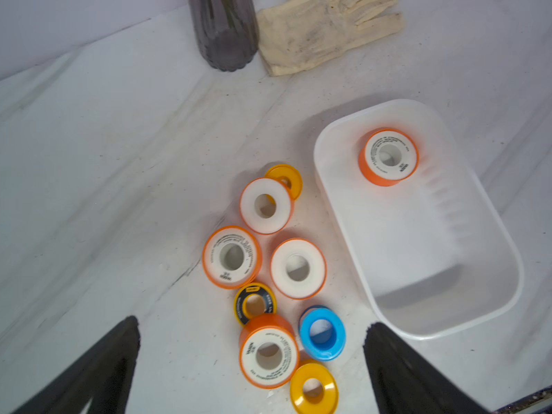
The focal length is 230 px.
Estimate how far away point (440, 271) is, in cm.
30.1
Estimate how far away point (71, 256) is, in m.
0.347
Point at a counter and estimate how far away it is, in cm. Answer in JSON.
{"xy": [77, 179], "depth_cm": 37.5}
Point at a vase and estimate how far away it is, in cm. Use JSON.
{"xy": [224, 36], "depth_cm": 34.1}
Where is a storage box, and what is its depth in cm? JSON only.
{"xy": [415, 251], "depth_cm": 30.9}
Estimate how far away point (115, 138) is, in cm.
38.6
